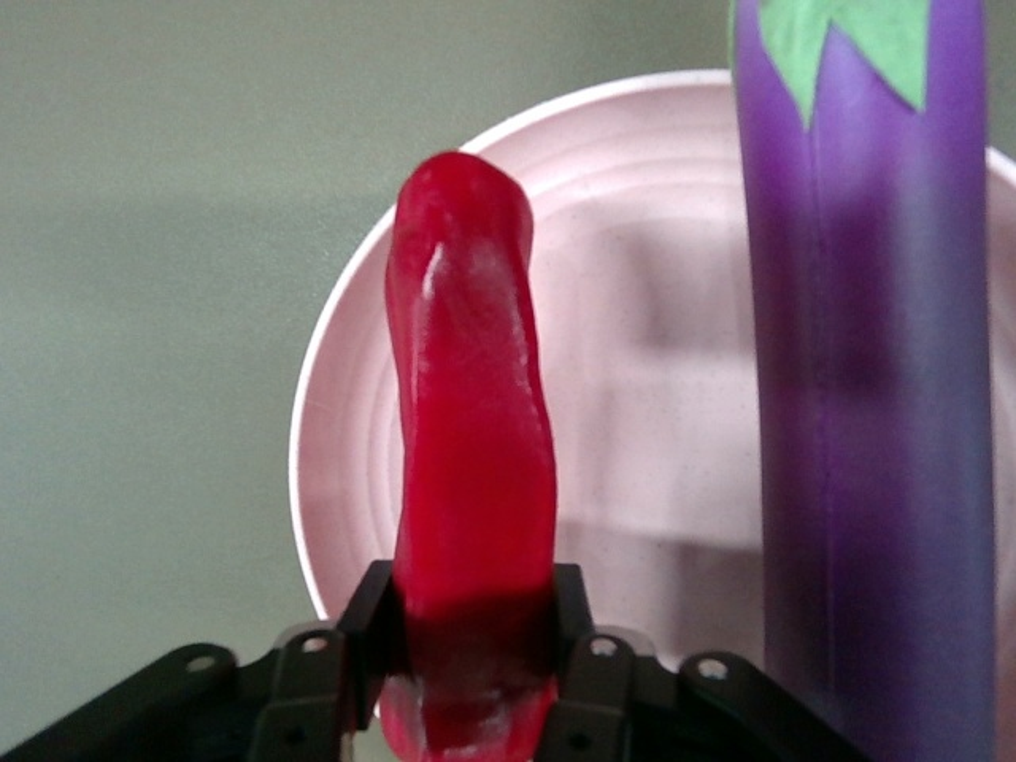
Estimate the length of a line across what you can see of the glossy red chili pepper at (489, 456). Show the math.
Actual size ~ 3.0 cm
Opposite edges: (405, 456), (553, 456)
Apparent size = 553 - 405 = 148 px
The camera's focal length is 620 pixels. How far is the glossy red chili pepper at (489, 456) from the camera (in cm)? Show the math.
Depth = focal length * actual size / apparent size = 620 * 3.0 / 148 = 12.6 cm
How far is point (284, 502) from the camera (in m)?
0.20
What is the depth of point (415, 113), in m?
0.17
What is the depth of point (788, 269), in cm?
10.4
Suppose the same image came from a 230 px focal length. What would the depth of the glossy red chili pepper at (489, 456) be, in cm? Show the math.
Depth = focal length * actual size / apparent size = 230 * 3.0 / 148 = 4.7 cm
